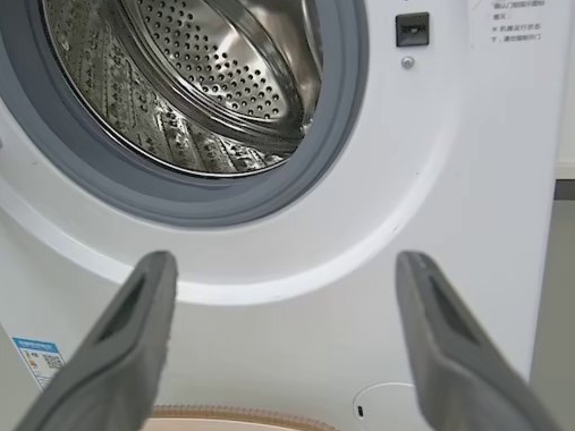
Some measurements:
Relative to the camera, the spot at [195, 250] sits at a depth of 21.7 in.
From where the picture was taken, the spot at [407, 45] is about 15.6 in away.
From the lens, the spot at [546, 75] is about 14.3 in away.
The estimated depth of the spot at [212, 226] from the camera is 20.9 in.
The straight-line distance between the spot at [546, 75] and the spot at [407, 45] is 3.6 in.
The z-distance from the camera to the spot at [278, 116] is 33.8 in.
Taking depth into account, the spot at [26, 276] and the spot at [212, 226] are 9.7 in apart.
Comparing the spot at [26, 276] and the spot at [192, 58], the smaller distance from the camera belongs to the spot at [26, 276].
